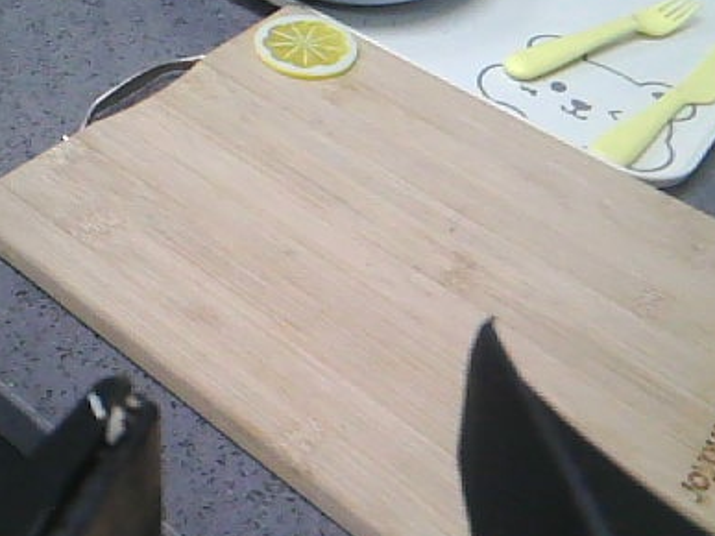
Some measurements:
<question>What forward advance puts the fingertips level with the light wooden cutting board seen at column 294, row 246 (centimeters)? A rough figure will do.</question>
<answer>Around 27 centimeters forward.</answer>
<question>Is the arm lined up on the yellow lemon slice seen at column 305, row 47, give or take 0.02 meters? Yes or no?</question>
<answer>no</answer>
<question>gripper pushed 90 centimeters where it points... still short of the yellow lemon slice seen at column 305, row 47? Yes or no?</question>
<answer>no</answer>
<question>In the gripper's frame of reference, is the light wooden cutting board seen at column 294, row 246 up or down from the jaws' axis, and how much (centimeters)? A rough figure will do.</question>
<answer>Shift 9 centimeters down.</answer>
